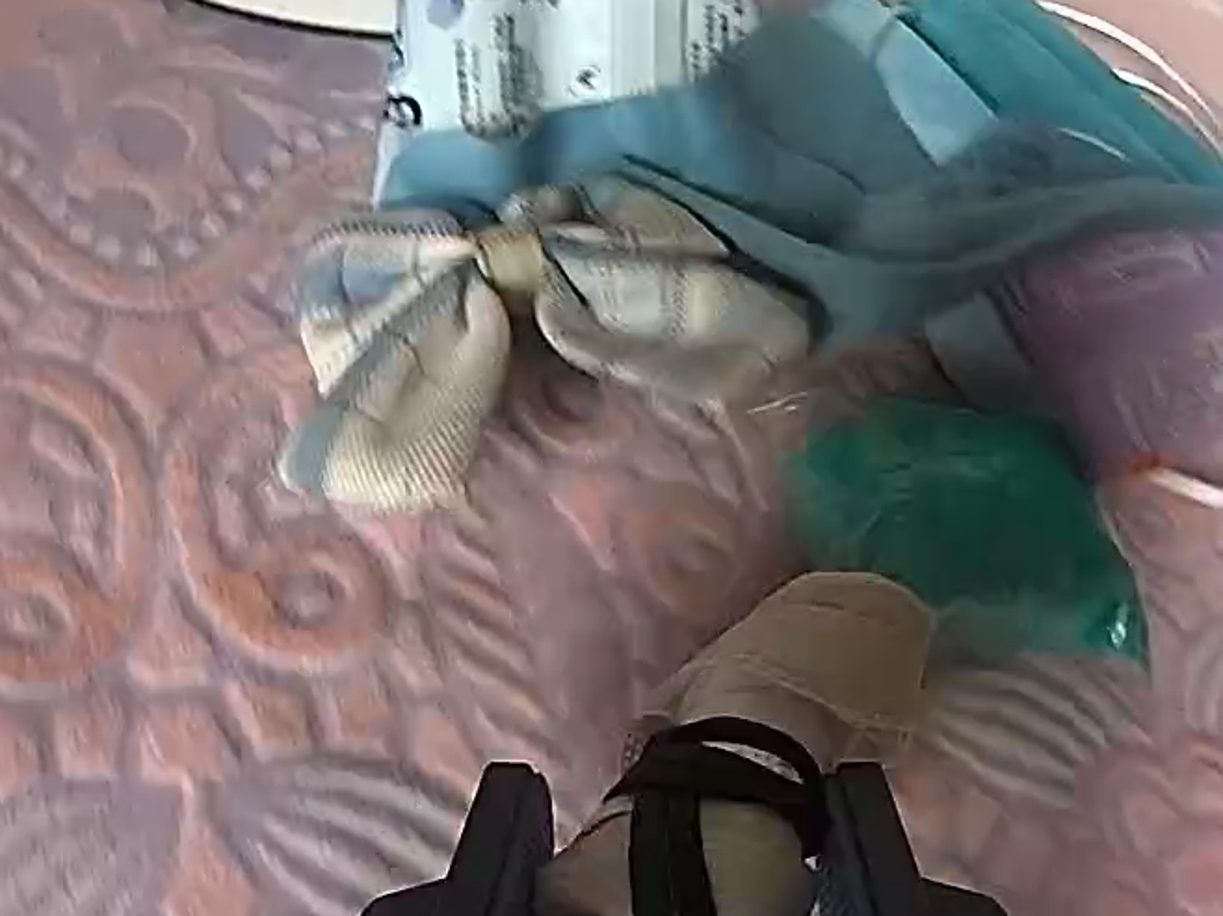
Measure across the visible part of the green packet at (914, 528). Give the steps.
Physical size ≈ 5.1 cm
Edge pixels: (789, 532), (1108, 524)
Apparent size = √((1108 - 789)² + (532 - 524)²) = 319 px
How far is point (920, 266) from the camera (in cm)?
17.9
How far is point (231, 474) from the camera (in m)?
0.159
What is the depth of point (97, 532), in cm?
14.6
